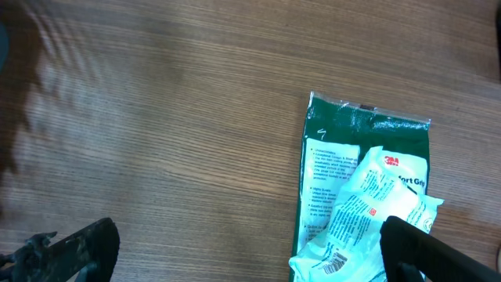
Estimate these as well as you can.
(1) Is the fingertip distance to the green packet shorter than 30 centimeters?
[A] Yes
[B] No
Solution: [A] Yes
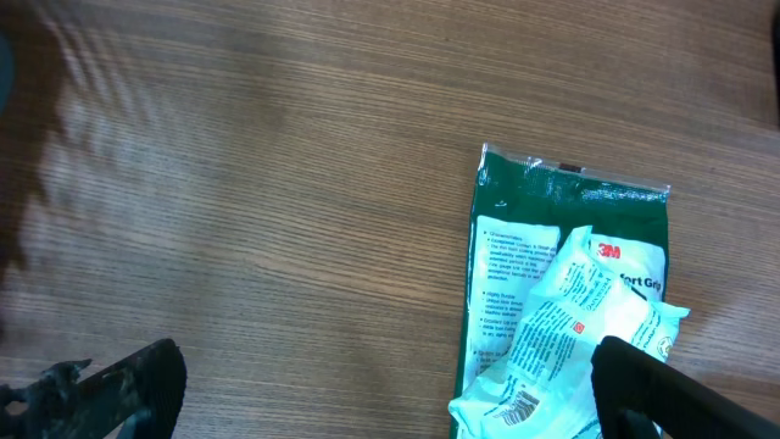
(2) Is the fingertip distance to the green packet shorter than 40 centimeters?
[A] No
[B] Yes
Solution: [B] Yes
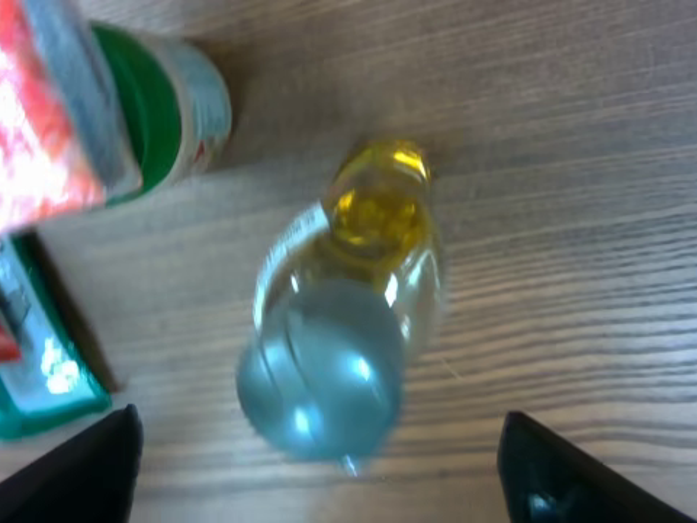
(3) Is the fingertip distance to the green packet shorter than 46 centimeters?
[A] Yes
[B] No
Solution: [A] Yes
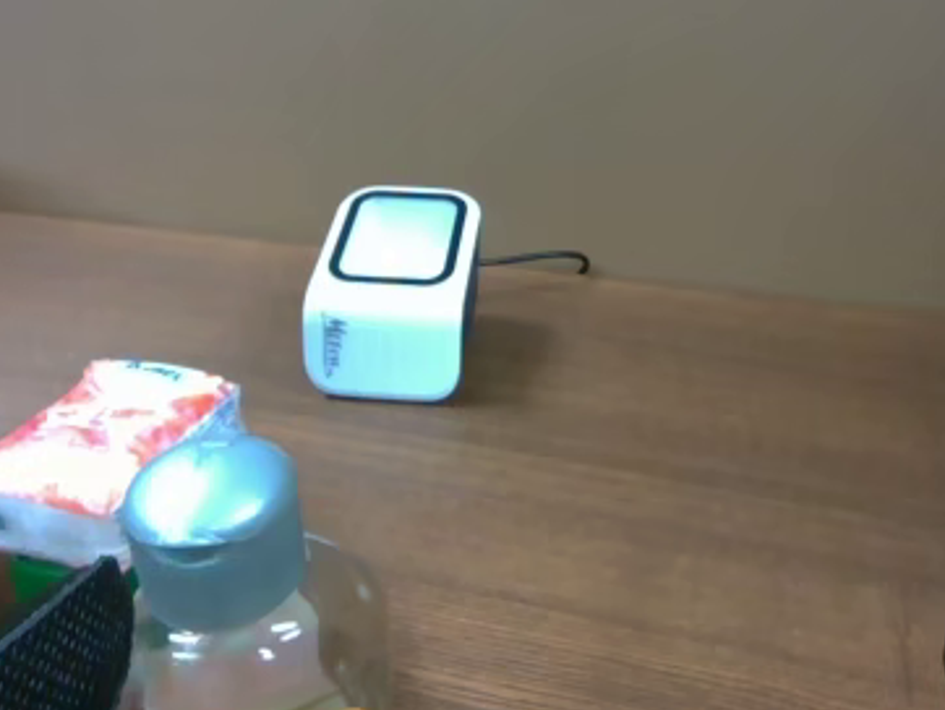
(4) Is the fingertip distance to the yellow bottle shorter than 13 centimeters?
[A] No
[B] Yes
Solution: [B] Yes
